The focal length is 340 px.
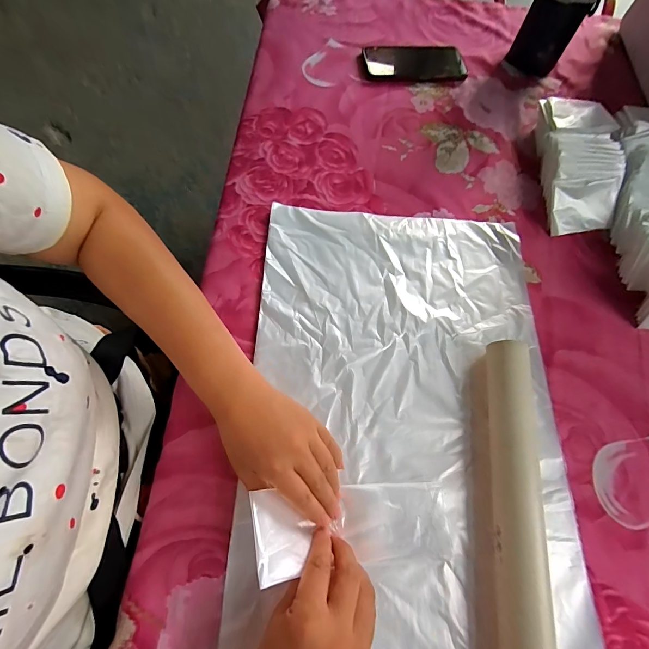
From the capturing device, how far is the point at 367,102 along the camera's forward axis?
0.509 m

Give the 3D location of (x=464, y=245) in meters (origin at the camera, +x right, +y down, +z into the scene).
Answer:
(0.172, -0.098, 0.420)

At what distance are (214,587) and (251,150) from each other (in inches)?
19.30

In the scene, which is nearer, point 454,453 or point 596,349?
point 454,453

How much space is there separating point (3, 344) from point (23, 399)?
33 mm

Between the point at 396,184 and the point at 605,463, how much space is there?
39.0cm

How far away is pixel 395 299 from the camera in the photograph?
38.5cm

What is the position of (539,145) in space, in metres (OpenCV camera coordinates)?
(0.300, -0.250, 0.475)

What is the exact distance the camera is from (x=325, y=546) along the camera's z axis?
10.54 inches

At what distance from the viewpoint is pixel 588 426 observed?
13.84 inches

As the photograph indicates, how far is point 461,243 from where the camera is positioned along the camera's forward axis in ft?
1.378

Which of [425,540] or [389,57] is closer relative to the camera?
[425,540]

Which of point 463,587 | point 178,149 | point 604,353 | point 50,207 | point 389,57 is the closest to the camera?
point 50,207

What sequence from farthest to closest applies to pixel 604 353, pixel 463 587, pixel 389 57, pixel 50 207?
pixel 389 57 → pixel 604 353 → pixel 463 587 → pixel 50 207

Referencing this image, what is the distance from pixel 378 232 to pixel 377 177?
95mm

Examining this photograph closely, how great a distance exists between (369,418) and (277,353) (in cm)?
11.5

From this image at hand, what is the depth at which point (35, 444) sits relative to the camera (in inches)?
7.71

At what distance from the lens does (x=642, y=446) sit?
0.347 m

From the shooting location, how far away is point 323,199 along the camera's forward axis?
1.435 feet

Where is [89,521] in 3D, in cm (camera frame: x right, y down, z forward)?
(-18.0, 15.1, 26.1)

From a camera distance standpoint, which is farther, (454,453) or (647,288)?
(647,288)

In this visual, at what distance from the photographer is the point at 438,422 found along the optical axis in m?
0.341
